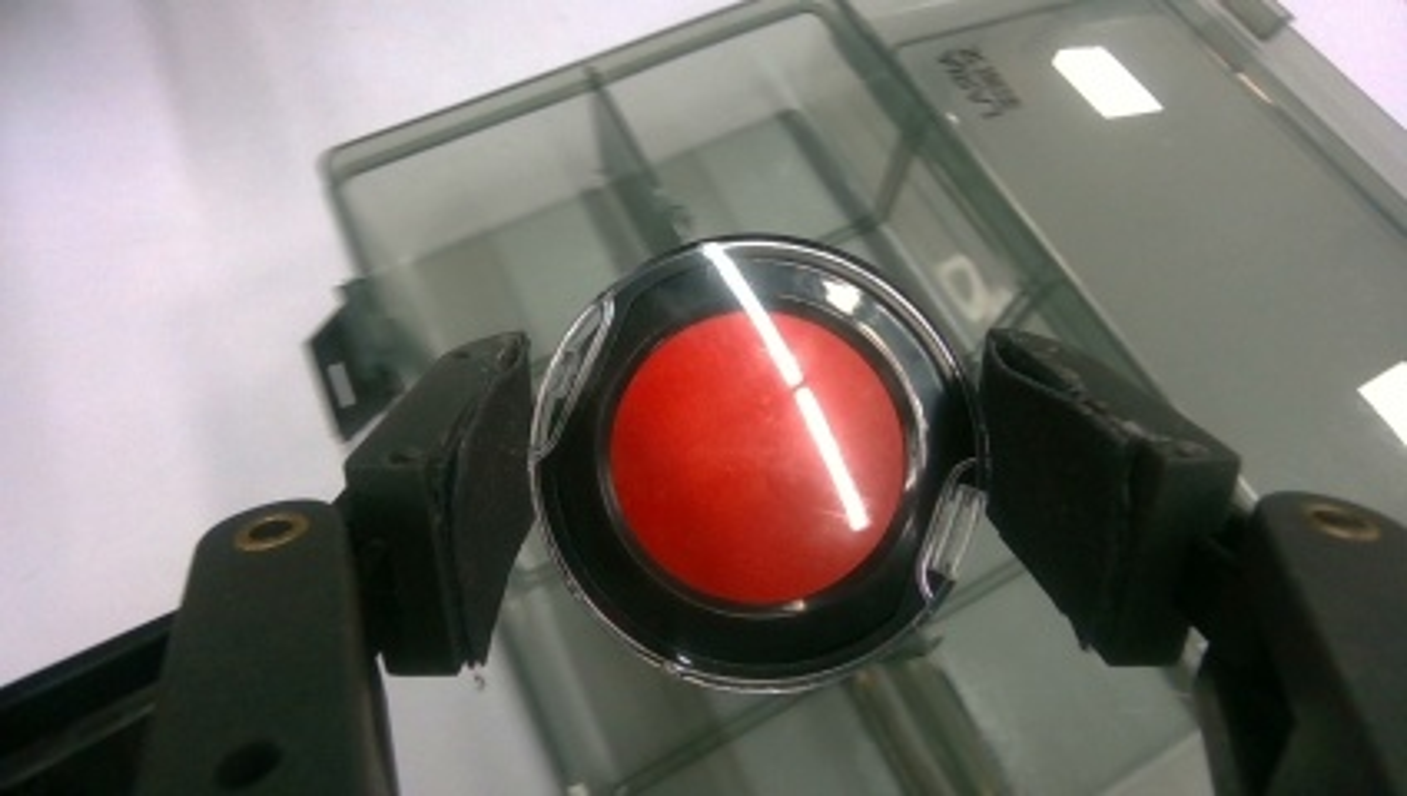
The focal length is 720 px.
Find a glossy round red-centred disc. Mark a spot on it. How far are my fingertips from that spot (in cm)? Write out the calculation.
Where the fingertips would meet: pixel (759, 439), depth ≈ 11.2 cm
Glossy round red-centred disc: pixel (758, 459), depth ≈ 8.9 cm
Forward = object depth − fingertip depth = 8.9 − 11.2 = -2.3 cm
Right of the fingertips ≈ -0.2 cm
Down from the fingertips ≈ 0.1 cm
Distance = √(forward² + right² + down²) = √((-2.3)² + (-0.2)² + 0.1²) = 2.3 cm
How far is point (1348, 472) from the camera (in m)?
0.175
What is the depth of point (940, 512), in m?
0.088
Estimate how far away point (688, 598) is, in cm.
8.8
